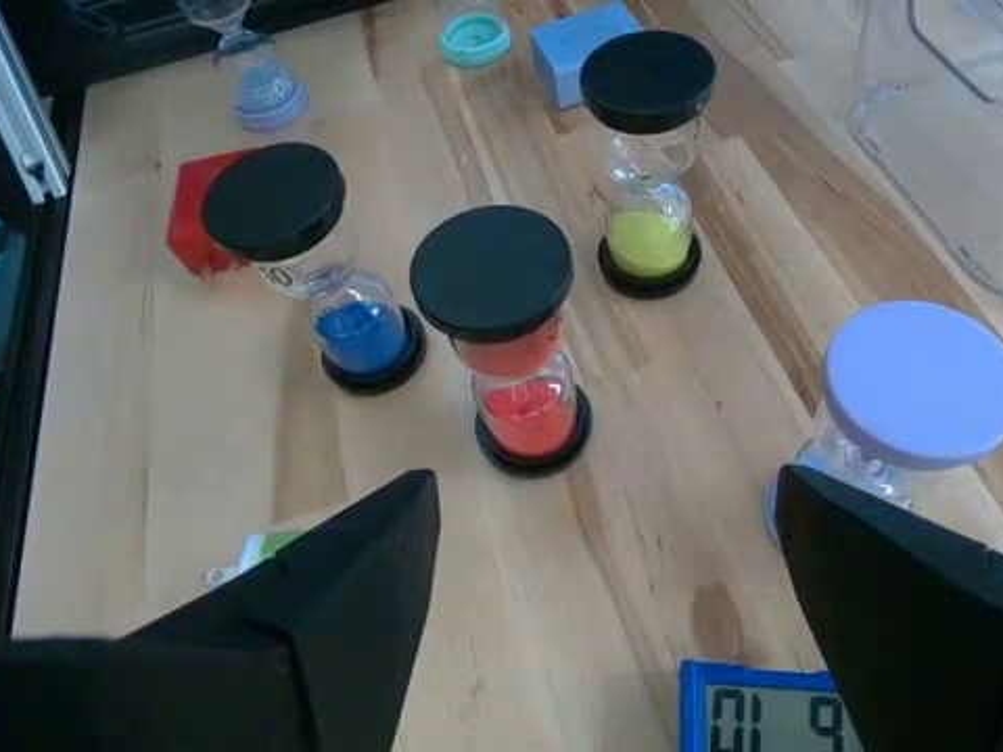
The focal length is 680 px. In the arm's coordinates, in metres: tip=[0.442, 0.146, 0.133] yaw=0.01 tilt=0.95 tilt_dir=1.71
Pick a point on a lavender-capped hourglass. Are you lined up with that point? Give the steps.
Lavender-capped hourglass: at (918, 397)
Where the gripper would land, going straight down: (663, 659)
Offset right in the image ≈ 0.066 m
Offset up in the image ≈ 0.038 m
Image right, in the arm's axes = (cos(yaw), sin(yaw)) = (cos(0.01), sin(0.01)) = (1.000, 0.010)
Image up, in the arm's axes = (-sin(yaw), cos(yaw)) = (-0.010, 1.000)
Move = offset right × image right + offset up × image up = 0.066 × (1.000, 0.010) + 0.038 × (-0.010, 1.000) = (0.066, 0.039) m
New position = tip + move = (0.442, 0.146) + (0.066, 0.039) = (0.508, 0.185) m
Distance to move = √(0.066² + 0.039²) = 0.077 m
Lined up (within 0.02 m)? 0.077 ≥ 0.02, so no
